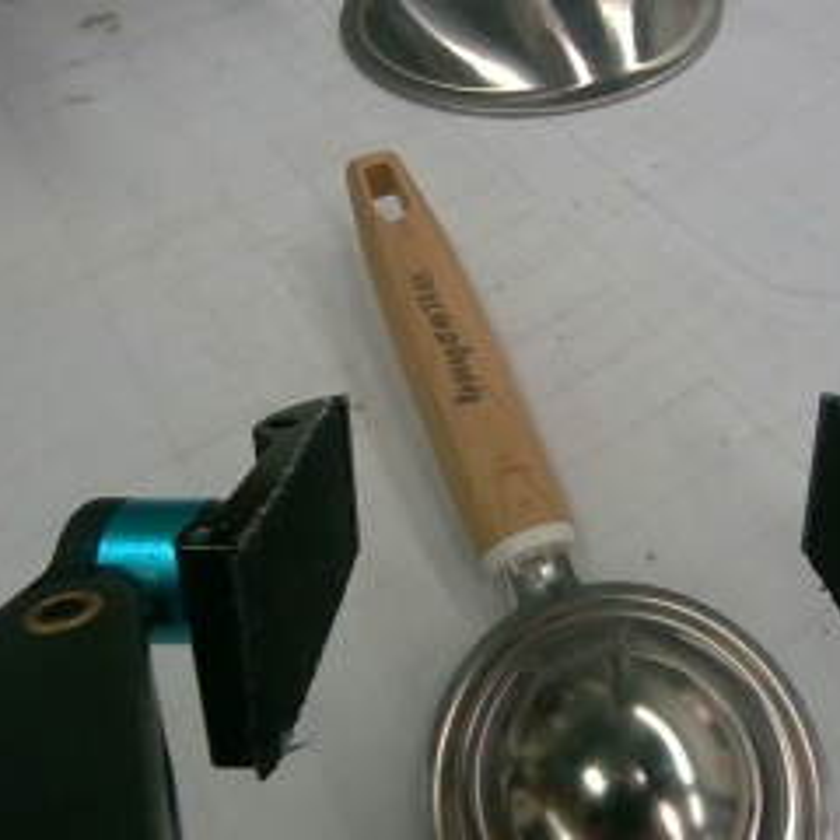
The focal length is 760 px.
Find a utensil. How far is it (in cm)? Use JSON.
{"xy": [484, 57], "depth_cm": 26.6}
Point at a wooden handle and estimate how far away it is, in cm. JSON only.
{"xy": [484, 442], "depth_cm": 16.0}
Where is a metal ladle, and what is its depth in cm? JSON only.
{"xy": [624, 729], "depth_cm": 13.8}
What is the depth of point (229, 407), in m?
0.194
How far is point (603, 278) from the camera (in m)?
0.212
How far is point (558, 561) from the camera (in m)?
0.156
